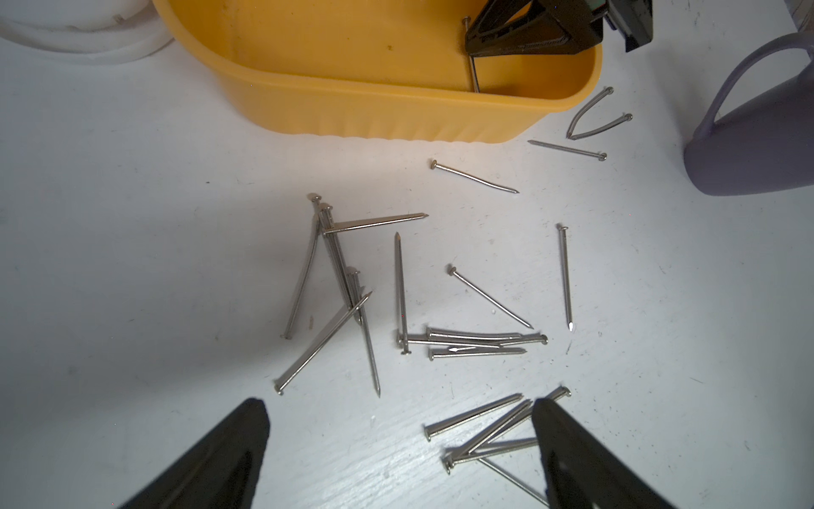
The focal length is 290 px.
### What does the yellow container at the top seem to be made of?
Plastic

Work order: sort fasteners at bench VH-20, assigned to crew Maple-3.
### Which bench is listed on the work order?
The work order lists bench VH-20.

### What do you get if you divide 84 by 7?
Dividing 84 by 7 gives 12.

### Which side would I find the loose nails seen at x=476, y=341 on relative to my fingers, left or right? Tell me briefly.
The answer is right.

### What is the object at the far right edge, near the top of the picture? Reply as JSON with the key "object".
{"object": "purple mug"}

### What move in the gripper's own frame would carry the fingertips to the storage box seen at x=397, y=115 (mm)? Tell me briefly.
I'd say 3 mm to the left, 78 mm up and 119 mm forward.

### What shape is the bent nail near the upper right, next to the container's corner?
A V shape

